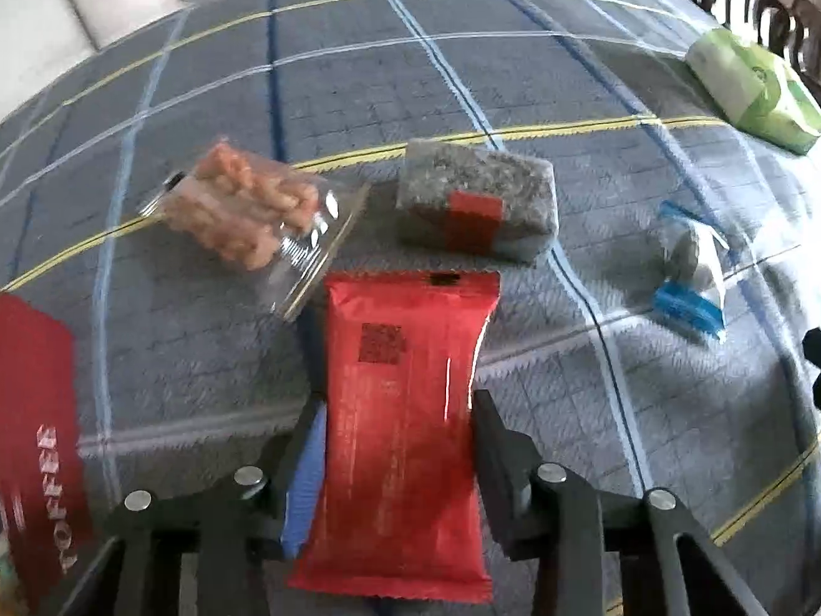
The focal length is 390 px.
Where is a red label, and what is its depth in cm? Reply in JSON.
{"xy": [473, 213], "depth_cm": 12.6}
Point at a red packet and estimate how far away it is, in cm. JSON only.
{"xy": [397, 529], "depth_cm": 9.5}
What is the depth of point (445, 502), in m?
0.098
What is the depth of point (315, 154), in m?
0.172
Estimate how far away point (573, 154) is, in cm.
17.1
